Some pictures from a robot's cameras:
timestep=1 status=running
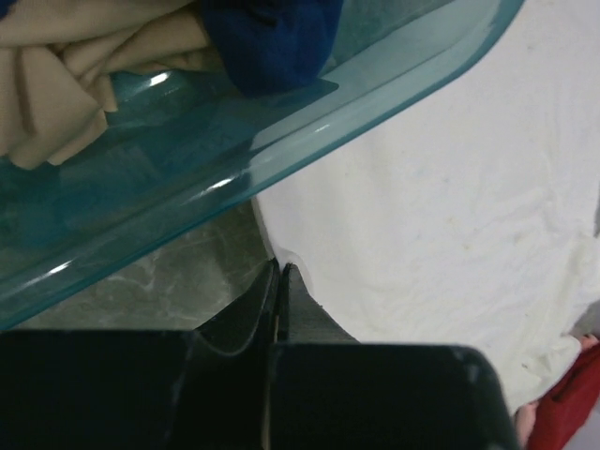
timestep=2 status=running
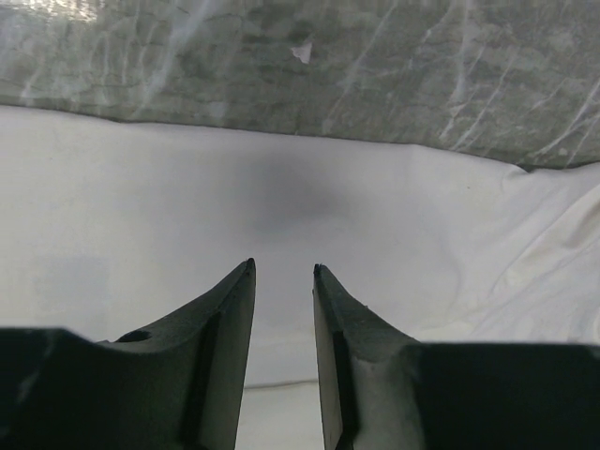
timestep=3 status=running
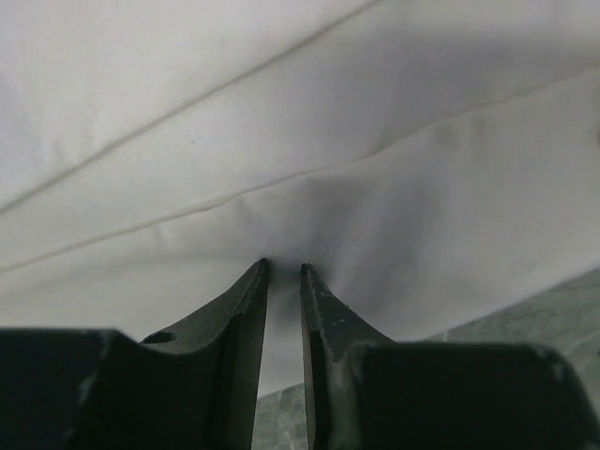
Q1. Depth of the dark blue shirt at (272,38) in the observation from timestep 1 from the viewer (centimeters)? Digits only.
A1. 13.0

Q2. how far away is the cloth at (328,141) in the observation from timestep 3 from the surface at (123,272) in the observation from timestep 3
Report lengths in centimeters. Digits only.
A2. 9.7

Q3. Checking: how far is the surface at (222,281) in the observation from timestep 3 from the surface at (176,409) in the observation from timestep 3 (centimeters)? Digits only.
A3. 10.5

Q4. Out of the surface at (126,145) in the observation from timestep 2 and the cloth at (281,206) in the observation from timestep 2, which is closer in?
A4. surface at (126,145) in the observation from timestep 2

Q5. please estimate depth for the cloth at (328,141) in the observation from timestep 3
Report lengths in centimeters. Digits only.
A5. 13.1

